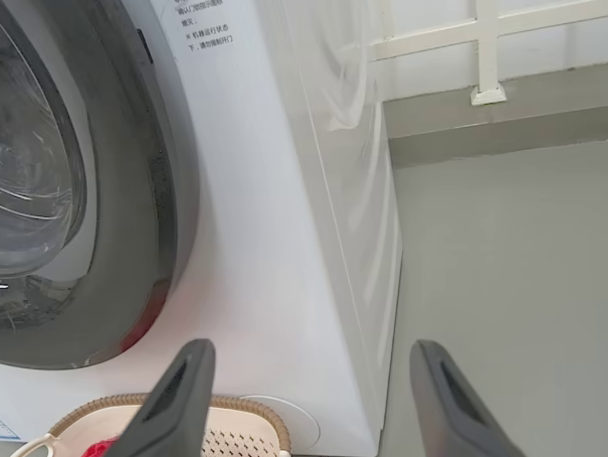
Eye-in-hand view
which nearer the point at (x=393, y=113) or the point at (x=386, y=191):
the point at (x=386, y=191)
the point at (x=94, y=165) distance from viewpoint:
0.354 meters
distance camera to the point at (x=347, y=437):
0.517 meters
the point at (x=362, y=219) distance to camera:
0.555 meters
the point at (x=230, y=305) depth from viewpoint:
0.440 meters
